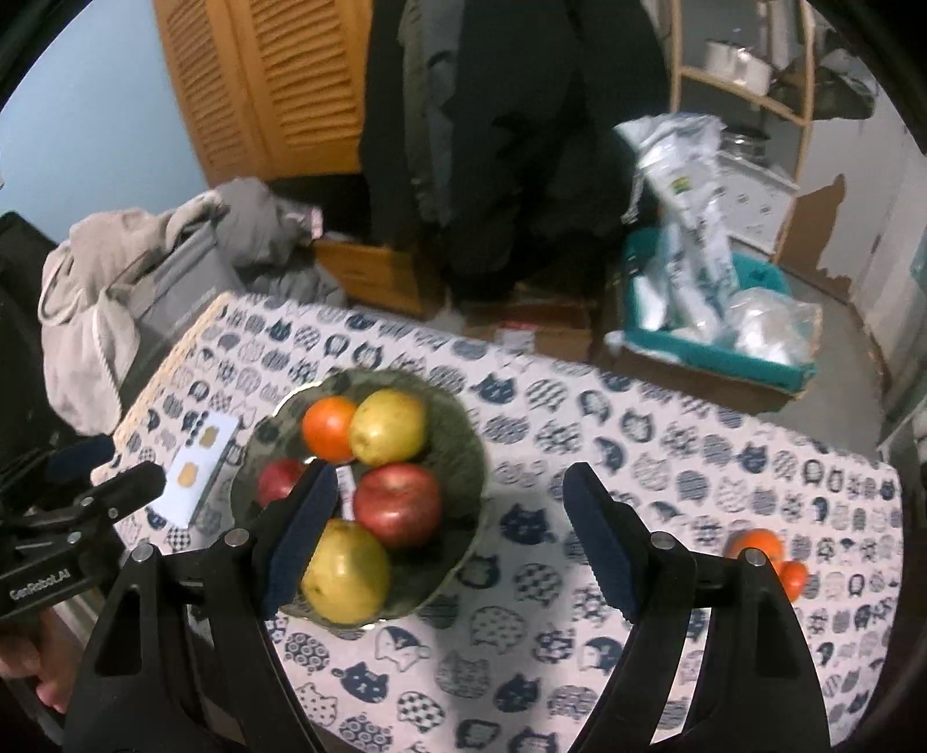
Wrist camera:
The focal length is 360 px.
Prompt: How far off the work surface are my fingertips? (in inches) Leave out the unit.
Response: 6.5

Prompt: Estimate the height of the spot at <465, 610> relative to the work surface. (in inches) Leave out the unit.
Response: 0.0

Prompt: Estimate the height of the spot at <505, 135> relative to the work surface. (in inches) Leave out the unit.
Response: 6.8

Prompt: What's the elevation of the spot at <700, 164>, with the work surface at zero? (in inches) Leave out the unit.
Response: 6.0

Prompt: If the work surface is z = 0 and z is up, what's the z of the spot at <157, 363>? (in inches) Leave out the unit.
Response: 0.6

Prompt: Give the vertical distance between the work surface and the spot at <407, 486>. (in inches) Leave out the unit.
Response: 1.6

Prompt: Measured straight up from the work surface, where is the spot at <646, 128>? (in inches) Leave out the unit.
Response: 8.1

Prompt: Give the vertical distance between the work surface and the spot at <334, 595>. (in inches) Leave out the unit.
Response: 2.4

